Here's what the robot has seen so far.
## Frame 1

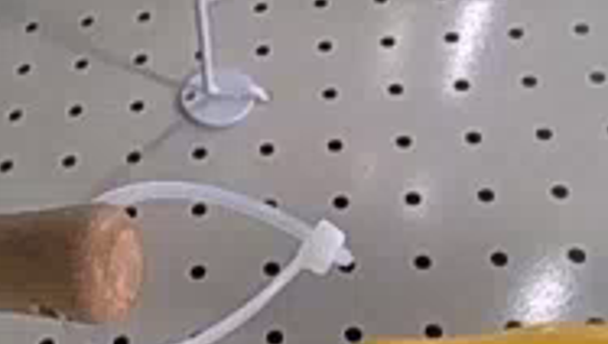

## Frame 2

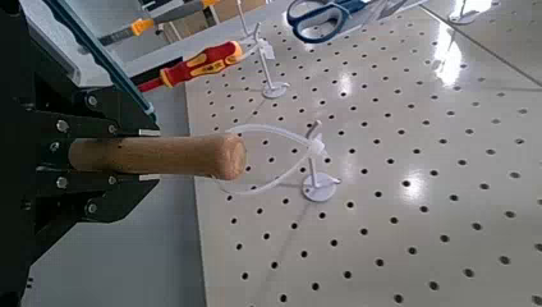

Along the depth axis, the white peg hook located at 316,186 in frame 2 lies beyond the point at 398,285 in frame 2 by 65 mm.
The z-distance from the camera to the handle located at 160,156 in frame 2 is 107 mm.
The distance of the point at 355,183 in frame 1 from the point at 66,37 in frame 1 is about 165 mm.
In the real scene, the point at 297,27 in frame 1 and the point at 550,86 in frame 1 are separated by 117 mm, point to point.
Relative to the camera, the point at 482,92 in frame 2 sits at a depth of 307 mm.
